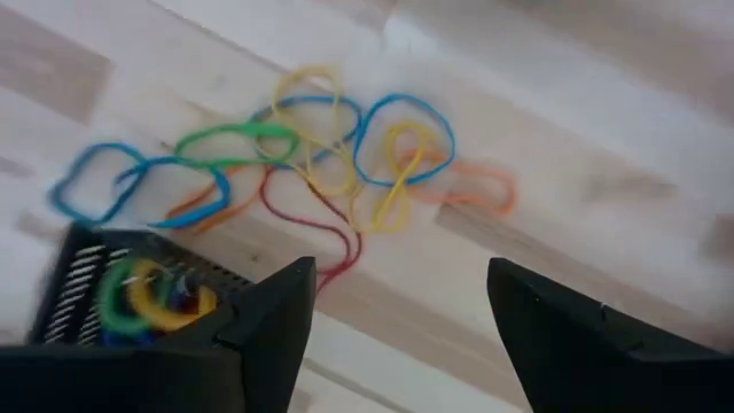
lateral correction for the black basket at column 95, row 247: left
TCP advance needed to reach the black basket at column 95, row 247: 9.1 centimetres
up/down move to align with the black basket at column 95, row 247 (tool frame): down: 3.7 centimetres
